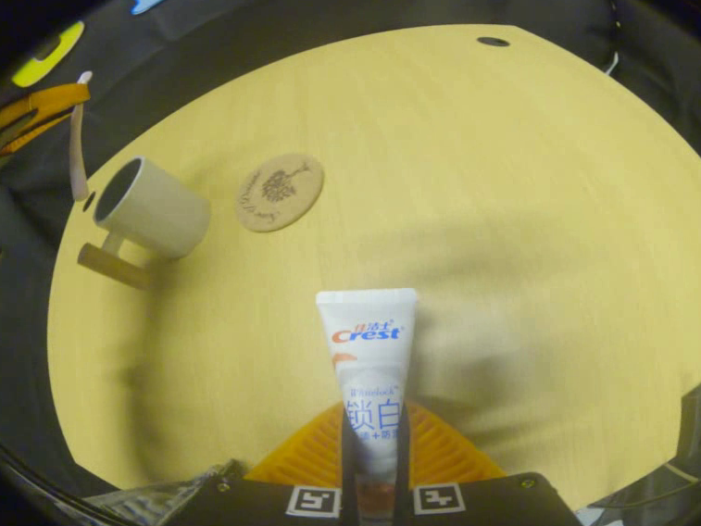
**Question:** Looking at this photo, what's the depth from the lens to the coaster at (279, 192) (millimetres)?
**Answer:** ~262 millimetres

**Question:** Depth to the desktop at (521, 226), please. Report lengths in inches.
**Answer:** ~7.2 inches

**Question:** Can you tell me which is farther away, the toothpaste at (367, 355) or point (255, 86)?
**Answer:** point (255, 86)

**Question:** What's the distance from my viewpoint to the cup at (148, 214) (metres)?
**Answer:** ~0.209 metres

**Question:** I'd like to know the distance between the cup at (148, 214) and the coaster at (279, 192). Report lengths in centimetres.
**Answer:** ~12.1 centimetres

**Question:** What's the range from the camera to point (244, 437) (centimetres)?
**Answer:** ~18.7 centimetres

